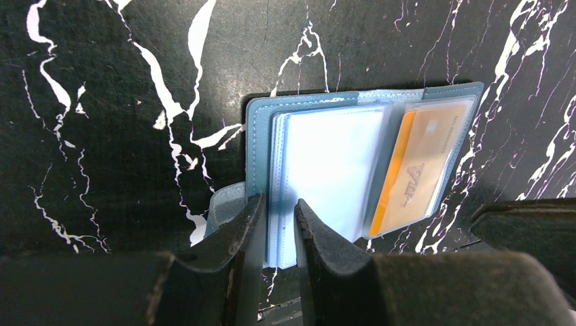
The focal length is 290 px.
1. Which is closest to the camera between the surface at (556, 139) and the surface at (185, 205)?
The surface at (185, 205), I think.
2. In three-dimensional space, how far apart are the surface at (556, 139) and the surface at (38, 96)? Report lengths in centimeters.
I get 39.2 centimeters.
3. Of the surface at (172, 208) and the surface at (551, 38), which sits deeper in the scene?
The surface at (551, 38) is farther.
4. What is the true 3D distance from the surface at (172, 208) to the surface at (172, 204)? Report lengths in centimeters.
Roughly 0.3 centimeters in a straight line.
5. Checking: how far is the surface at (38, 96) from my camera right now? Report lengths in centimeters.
About 9.4 centimeters from the camera.
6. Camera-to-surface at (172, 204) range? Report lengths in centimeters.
Estimated at 13.3 centimeters.
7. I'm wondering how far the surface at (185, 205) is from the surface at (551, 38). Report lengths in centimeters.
About 26.2 centimeters.
